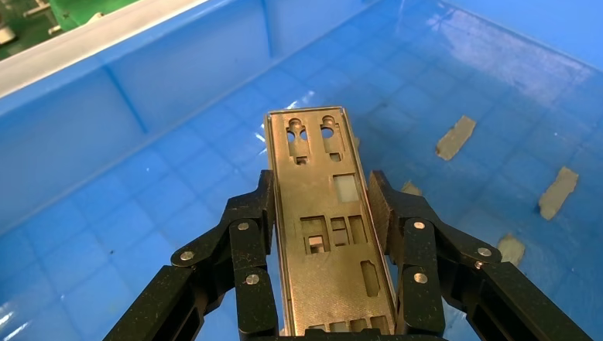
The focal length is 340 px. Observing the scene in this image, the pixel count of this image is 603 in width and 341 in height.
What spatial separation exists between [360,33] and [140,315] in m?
0.289

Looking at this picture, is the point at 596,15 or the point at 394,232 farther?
the point at 596,15

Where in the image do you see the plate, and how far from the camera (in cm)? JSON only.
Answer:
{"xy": [330, 226], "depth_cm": 15.3}

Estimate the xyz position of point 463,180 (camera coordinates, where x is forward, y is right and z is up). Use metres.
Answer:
(0.215, 0.104, -0.006)

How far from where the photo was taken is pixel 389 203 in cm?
13.3

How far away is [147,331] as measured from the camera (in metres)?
0.077

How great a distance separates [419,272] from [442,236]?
0.026 meters

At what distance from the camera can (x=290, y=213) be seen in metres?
0.156

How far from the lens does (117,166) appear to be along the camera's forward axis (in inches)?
9.10

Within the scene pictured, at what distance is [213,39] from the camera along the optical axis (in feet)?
0.747

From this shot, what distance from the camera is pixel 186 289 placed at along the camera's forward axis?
0.094 meters

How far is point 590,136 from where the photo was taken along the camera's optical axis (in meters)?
0.232

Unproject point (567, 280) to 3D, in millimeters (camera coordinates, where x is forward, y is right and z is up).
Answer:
(178, 141, -59)

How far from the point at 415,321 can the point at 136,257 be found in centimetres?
16.8

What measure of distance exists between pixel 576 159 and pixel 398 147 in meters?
0.116

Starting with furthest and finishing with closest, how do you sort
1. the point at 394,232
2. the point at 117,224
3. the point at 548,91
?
1. the point at 548,91
2. the point at 117,224
3. the point at 394,232

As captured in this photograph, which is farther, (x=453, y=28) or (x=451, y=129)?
(x=453, y=28)

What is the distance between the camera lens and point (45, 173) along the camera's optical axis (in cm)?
20.3
